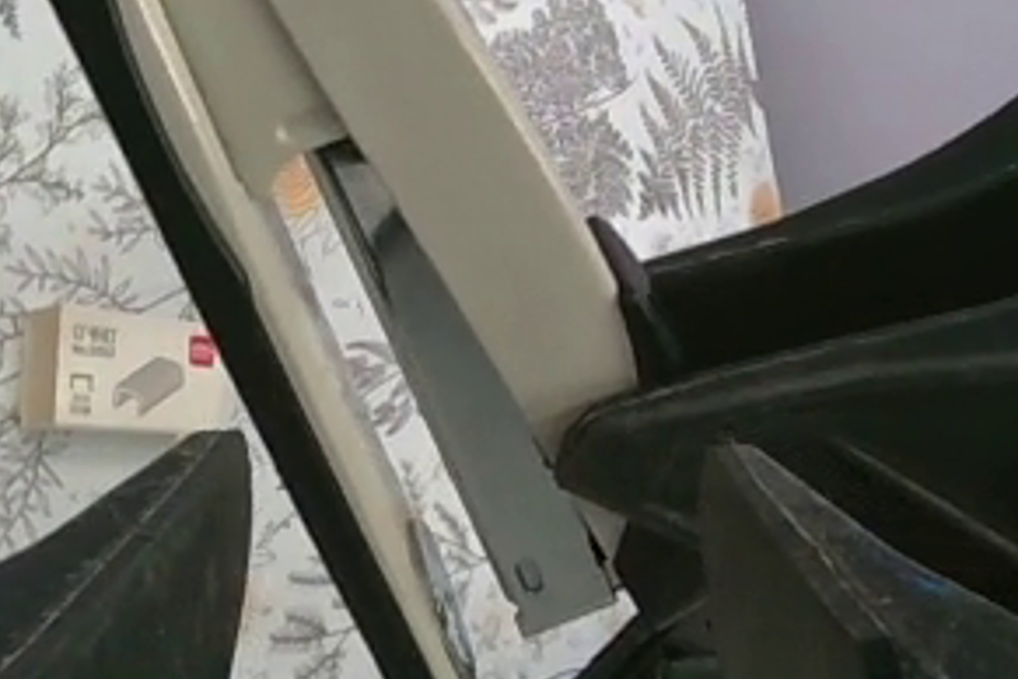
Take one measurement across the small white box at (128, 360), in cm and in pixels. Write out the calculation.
Real size ≈ 3.0 cm
Edge pixels: (126, 432), (130, 317)
Size in the image = √((130 - 126)² + (432 - 317)²) = 115 px
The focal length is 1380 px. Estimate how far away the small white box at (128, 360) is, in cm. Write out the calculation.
Depth = focal length × real size / size in the image = 1380 × 3.0 / 115 = 36.0 cm
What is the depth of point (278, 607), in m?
0.41
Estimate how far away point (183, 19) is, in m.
0.16
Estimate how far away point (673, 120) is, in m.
0.65
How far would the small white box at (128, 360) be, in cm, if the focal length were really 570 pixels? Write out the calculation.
Depth = focal length × real size / size in the image = 570 × 3.0 / 115 = 14.9 cm
